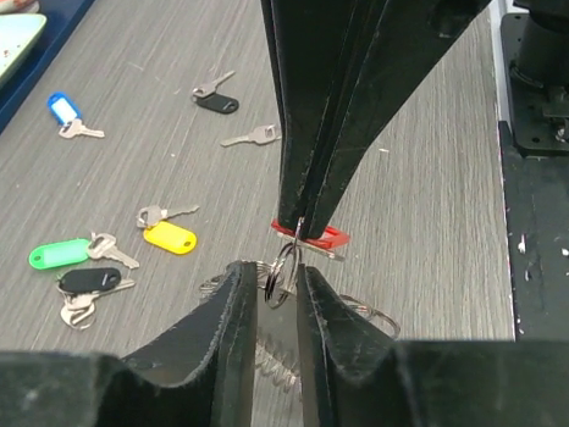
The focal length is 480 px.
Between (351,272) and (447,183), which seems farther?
(447,183)

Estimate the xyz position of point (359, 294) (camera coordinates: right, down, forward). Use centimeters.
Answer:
(5.3, 5.7, 33.6)

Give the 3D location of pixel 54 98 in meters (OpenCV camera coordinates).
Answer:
(-0.247, -0.123, 0.512)

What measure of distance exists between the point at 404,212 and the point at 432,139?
0.085 metres

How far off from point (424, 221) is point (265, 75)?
0.241 metres

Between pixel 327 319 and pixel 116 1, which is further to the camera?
pixel 116 1

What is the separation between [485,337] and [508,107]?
22.4cm

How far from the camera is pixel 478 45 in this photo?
487 millimetres

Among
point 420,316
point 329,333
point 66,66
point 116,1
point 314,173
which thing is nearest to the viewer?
point 329,333

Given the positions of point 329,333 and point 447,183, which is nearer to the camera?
point 329,333

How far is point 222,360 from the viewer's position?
0.248ft

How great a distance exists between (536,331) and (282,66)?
0.915 ft

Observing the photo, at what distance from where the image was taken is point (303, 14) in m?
0.090

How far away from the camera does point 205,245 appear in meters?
0.380

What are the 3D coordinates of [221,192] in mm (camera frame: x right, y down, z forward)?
(-54, -18, 411)

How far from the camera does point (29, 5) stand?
0.633 metres

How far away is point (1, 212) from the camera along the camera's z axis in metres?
0.433

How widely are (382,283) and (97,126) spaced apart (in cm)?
33.2

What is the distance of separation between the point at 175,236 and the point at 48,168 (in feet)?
0.562

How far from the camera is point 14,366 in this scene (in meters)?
0.034

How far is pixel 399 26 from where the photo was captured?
0.089 metres

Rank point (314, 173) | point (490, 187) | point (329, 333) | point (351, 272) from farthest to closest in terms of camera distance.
point (490, 187), point (351, 272), point (314, 173), point (329, 333)

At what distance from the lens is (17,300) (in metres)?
0.372
